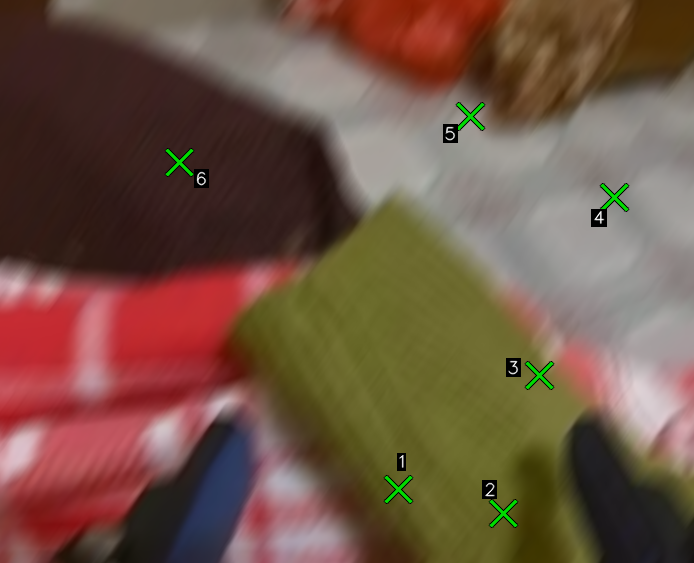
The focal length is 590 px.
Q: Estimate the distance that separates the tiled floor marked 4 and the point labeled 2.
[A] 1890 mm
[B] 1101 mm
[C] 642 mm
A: B
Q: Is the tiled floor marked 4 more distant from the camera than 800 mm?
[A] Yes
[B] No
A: A
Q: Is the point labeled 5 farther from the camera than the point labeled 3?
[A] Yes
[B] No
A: A
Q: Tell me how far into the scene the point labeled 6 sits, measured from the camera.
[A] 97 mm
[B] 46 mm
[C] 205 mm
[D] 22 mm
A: C
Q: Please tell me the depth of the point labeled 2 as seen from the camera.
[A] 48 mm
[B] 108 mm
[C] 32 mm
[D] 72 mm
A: B
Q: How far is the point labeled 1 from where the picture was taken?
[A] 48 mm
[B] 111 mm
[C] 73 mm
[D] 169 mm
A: B
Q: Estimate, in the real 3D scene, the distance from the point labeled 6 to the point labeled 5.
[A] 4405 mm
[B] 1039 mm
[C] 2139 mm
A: B
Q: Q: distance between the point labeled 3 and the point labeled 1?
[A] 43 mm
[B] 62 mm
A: A
